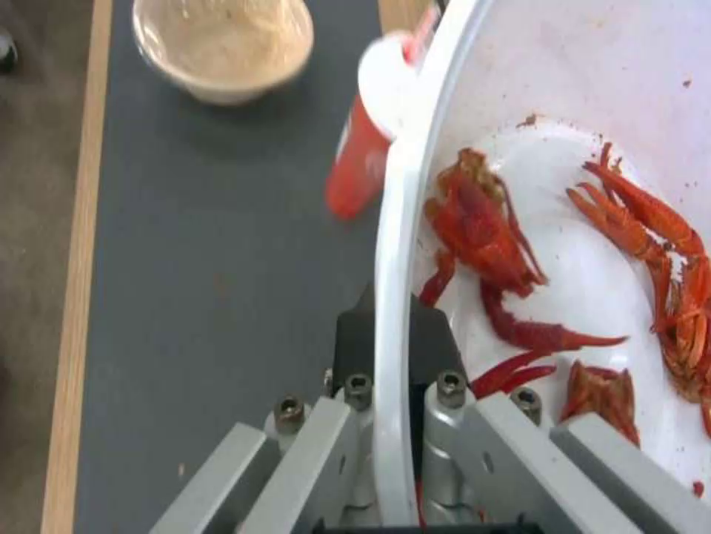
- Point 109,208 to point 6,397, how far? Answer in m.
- 0.867 meters
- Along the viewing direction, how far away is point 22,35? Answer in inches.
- 43.2 inches
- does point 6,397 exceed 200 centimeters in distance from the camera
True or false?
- False
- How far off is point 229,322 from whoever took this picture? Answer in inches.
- 16.3 inches
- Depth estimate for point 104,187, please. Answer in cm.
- 39.4 centimeters
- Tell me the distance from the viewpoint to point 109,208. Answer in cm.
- 39.1 centimeters
